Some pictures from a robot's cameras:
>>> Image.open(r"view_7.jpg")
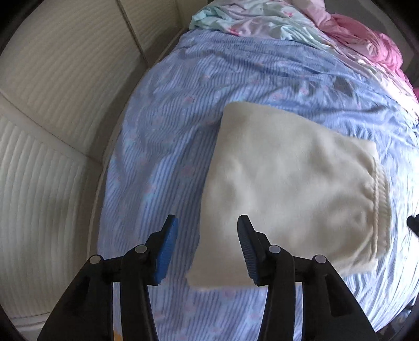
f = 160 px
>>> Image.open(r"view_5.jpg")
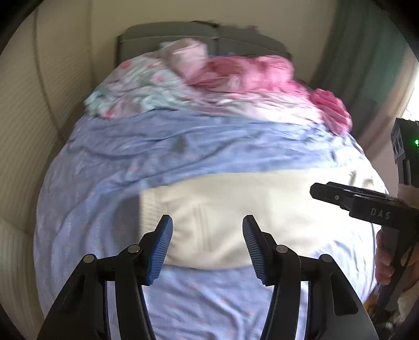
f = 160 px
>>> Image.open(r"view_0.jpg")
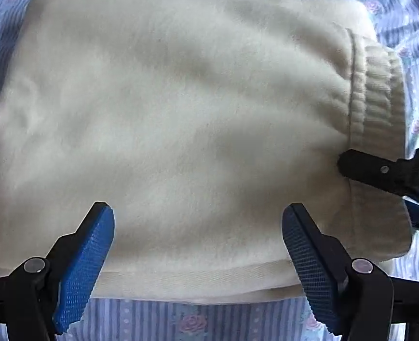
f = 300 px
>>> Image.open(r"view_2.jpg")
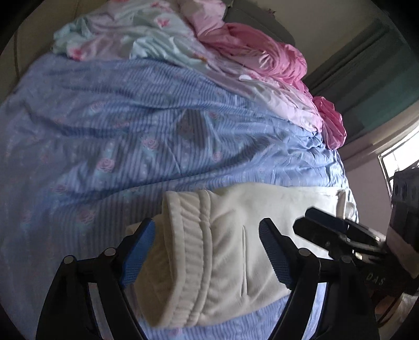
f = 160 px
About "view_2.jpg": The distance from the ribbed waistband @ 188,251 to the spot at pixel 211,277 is 45mm.
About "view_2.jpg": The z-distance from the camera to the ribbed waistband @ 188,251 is 134mm.
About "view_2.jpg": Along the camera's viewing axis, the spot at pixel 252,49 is 372mm out.
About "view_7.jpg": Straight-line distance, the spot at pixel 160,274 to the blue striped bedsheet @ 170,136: 227mm.
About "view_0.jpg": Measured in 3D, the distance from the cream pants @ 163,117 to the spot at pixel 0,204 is 131mm.
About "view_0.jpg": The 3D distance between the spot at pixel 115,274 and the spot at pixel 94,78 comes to 129mm.
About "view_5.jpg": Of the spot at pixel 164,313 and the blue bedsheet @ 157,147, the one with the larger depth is the blue bedsheet @ 157,147.
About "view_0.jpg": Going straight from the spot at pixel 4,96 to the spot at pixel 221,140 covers 171mm.
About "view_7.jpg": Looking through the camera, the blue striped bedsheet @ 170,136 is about 258mm away.
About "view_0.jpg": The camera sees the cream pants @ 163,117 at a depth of 182mm.
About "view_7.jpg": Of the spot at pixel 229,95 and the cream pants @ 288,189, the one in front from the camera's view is the cream pants @ 288,189.
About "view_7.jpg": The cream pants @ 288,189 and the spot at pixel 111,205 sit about 287mm from each other.
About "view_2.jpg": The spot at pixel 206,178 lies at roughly 223mm from the camera.
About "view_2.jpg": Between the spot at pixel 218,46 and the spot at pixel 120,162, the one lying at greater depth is the spot at pixel 218,46.
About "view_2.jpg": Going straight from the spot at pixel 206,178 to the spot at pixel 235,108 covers 212mm.
